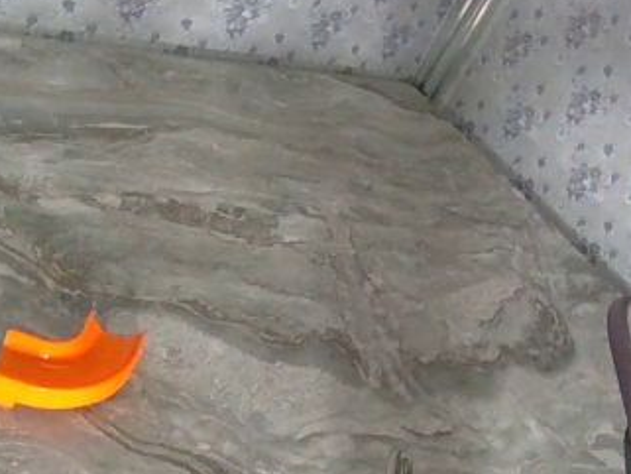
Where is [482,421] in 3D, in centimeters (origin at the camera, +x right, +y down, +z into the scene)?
(11.5, 12.7, 51.4)

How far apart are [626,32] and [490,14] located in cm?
17.9

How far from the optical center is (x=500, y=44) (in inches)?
37.77

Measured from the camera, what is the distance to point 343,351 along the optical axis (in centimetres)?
50.9

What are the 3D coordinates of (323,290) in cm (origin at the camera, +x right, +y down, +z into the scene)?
(0.6, 3.9, 55.2)

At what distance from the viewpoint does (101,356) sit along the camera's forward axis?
0.40m

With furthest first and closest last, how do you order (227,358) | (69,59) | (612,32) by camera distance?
1. (612,32)
2. (69,59)
3. (227,358)

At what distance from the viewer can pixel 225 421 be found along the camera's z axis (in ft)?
1.38

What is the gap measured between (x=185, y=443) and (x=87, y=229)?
16.6 centimetres

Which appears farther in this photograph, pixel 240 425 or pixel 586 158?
pixel 586 158

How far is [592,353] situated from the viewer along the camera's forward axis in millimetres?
649

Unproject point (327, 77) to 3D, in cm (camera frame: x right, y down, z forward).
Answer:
(1.4, -17.1, 85.5)

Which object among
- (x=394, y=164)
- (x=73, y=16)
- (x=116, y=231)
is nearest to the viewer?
(x=116, y=231)

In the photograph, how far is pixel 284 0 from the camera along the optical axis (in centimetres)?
81.1

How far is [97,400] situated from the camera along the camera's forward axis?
0.39 metres

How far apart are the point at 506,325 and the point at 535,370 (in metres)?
0.05

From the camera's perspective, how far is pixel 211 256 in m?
0.53

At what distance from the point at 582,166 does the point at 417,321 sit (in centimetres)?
41.8

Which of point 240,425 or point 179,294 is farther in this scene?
point 179,294

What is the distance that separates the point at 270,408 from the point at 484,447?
0.15 meters

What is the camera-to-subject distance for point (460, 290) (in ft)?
2.09

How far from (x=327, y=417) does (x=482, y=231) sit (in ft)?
1.11

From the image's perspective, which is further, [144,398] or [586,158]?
[586,158]
